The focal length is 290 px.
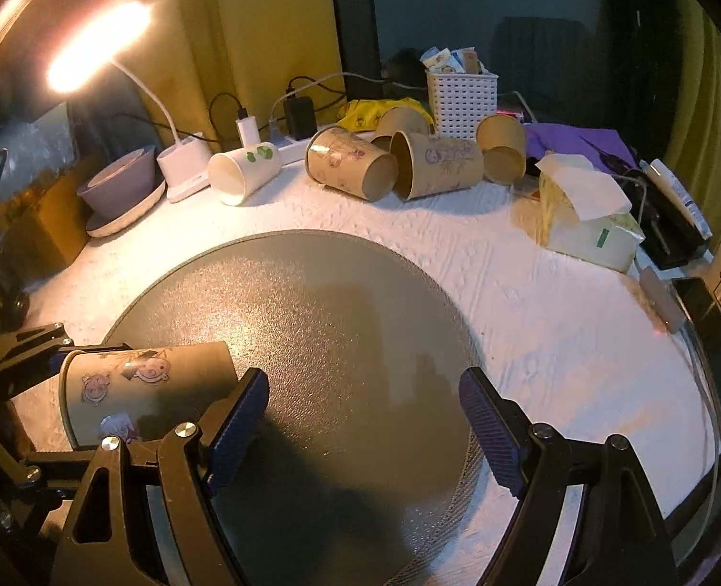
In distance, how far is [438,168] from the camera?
0.25 metres

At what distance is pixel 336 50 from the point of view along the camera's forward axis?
0.34 m

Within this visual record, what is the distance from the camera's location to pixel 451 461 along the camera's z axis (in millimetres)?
122

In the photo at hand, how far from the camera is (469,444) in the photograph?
0.13 m

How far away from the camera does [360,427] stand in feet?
0.46

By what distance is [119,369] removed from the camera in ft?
0.33

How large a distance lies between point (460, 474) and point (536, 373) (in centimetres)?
7.5

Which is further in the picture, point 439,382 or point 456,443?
point 439,382

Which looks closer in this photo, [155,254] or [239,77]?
[155,254]

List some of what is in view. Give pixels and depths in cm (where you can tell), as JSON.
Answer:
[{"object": "white cup", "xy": [244, 172], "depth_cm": 30.0}, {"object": "bowl", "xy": [122, 189], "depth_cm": 31.9}, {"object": "white basket", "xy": [461, 100], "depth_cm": 33.5}, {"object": "mat", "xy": [344, 322], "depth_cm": 18.9}, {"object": "tissue box", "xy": [587, 217], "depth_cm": 16.6}, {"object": "phone", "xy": [711, 341]}]

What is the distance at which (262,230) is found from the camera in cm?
28.5

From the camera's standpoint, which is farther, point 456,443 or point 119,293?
point 119,293

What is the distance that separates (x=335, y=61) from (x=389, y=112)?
0.16 metres

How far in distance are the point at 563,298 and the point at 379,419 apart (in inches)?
6.16

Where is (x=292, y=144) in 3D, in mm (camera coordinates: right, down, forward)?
(-103, -225, 396)

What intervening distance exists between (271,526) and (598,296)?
264mm

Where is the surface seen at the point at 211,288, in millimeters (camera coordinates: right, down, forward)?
(-127, -3, 228)

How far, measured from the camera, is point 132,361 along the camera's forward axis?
0.11 m
